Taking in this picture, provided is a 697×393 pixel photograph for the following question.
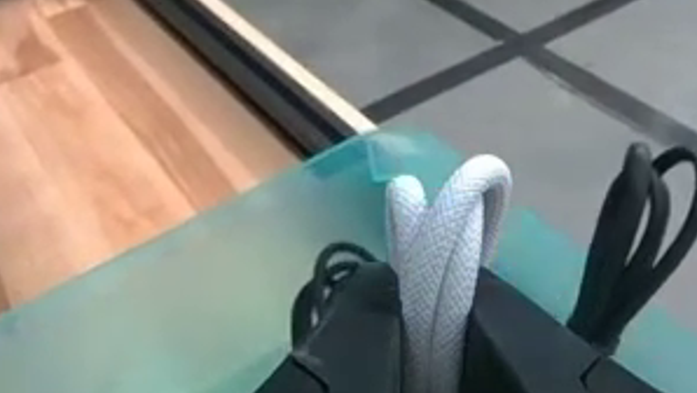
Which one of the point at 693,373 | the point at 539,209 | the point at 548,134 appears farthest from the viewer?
the point at 548,134

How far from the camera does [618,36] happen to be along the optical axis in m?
1.872

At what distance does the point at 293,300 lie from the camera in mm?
262

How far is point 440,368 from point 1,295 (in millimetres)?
257

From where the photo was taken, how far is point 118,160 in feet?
1.165

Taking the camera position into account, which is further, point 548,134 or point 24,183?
point 548,134

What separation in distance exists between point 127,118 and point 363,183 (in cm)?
17.0

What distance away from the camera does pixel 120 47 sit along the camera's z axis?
42.8cm

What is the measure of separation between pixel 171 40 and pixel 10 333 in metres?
0.252

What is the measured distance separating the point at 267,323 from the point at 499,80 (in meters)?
1.600

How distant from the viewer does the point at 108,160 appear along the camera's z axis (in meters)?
0.356

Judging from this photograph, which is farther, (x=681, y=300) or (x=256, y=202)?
(x=681, y=300)

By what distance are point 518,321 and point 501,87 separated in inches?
68.30

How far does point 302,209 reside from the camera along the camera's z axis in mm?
252

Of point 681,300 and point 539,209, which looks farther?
point 539,209

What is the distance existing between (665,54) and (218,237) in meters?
1.799

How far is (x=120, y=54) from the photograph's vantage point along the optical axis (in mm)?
422

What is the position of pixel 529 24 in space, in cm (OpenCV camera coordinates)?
(47.5, -45.1, 196.8)

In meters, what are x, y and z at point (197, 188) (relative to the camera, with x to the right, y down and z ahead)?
(-0.067, -0.004, 0.338)

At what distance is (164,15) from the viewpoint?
43.6 centimetres

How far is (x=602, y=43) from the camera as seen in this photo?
6.098 feet

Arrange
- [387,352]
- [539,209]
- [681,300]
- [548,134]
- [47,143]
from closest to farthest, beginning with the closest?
[387,352], [47,143], [681,300], [539,209], [548,134]

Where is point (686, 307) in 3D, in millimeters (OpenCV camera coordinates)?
(579, 190, 1292)
